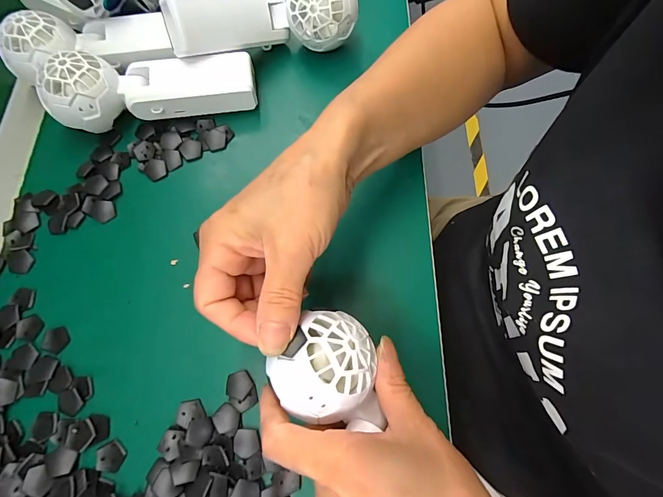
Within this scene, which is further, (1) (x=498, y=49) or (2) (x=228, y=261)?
(1) (x=498, y=49)

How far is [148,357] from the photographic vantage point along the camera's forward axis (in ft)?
0.89

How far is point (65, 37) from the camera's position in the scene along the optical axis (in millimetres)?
312

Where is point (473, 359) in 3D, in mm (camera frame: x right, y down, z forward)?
(118, 93, 302)

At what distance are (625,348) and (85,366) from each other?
0.32 metres

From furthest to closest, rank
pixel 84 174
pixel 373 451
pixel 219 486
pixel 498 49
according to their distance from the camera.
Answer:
pixel 84 174
pixel 498 49
pixel 219 486
pixel 373 451

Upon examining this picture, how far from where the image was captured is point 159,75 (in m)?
0.31

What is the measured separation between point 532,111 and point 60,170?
0.49 meters

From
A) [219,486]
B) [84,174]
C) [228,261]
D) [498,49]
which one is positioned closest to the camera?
[228,261]

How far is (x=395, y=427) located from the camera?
0.19 meters

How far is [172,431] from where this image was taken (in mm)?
242

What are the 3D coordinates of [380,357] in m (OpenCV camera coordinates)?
(0.028, 0.063, 0.210)

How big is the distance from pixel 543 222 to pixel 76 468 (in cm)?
32.0

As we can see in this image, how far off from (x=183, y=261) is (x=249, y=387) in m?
0.11

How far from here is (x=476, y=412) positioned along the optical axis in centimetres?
28.7

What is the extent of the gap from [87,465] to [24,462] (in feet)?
0.13

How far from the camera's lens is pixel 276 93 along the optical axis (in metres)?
0.34

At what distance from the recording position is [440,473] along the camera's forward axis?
0.16 meters

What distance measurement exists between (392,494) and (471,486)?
0.04 meters

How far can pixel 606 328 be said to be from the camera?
0.15 metres

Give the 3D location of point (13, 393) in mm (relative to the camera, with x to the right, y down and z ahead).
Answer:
(-224, 102, 256)

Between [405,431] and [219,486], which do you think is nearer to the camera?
[405,431]
